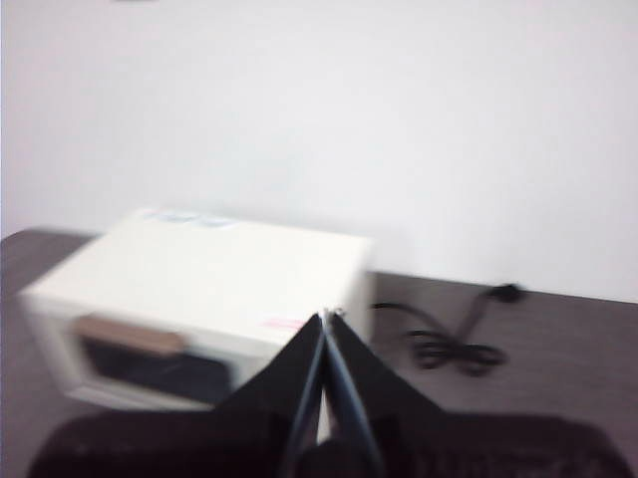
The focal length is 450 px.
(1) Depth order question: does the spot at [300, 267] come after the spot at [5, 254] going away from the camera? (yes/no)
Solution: no
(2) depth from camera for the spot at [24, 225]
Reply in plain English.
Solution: Approximately 102.4 centimeters.
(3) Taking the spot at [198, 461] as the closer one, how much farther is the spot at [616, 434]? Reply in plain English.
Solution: About 50.3 centimeters.
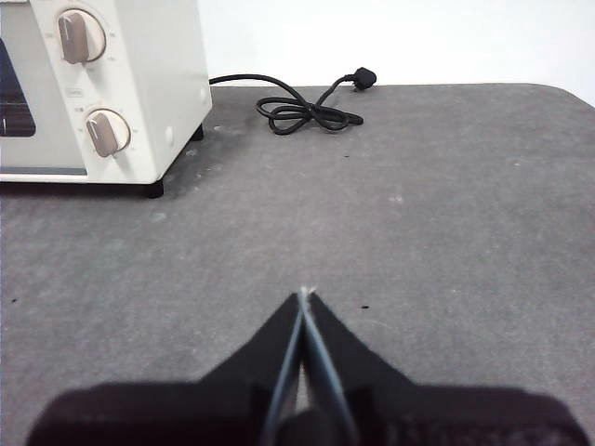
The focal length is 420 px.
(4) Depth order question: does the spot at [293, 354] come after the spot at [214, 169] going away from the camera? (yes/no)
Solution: no
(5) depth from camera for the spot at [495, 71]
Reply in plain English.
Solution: Approximately 69.9 centimeters.
